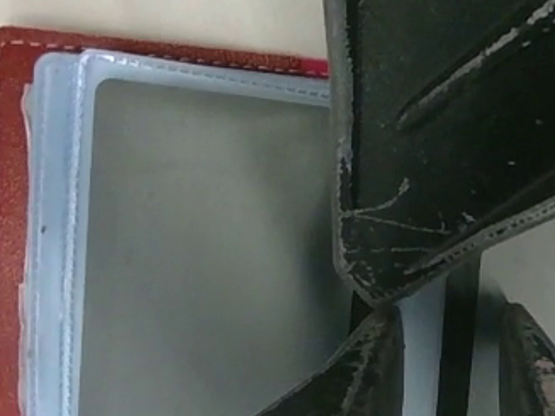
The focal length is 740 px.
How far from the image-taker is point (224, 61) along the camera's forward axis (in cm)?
15.4

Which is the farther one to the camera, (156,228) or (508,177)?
(156,228)

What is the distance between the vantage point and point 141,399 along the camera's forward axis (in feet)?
0.499

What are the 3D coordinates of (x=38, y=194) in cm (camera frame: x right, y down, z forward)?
(-4.3, -0.2, 15.2)

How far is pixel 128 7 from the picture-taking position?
6.13 inches

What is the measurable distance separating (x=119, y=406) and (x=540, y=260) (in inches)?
3.44

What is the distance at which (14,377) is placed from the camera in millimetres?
159

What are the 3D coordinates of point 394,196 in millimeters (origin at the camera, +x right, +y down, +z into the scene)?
(18, -2, 112)

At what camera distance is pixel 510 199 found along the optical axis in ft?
0.330

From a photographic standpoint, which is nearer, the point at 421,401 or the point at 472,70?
the point at 472,70

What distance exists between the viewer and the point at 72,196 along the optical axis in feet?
0.491

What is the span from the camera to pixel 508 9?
8.7 centimetres

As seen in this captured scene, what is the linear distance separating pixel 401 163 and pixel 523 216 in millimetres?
20

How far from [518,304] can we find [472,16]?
69 millimetres

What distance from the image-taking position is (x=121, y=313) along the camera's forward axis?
15.1 cm

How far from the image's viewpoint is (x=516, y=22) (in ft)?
0.285

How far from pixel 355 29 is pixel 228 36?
0.057 meters

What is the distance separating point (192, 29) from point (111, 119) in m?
0.024

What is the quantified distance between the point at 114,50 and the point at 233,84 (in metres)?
0.025

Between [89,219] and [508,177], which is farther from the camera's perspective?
[89,219]

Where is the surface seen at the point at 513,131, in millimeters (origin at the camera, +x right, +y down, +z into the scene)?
(31, -10, 95)
